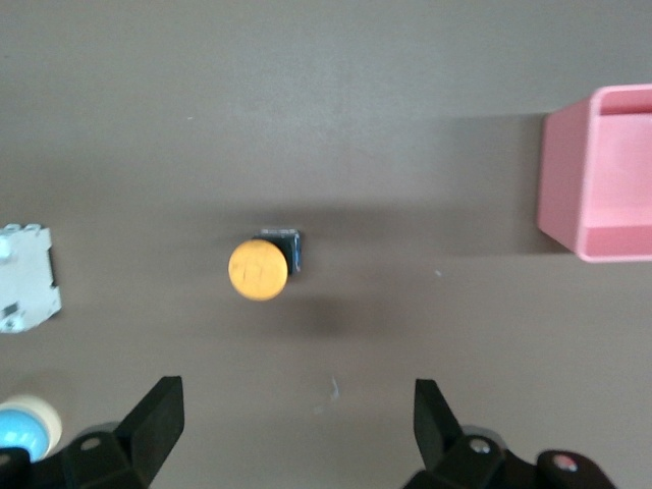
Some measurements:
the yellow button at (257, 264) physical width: 3.8 centimetres
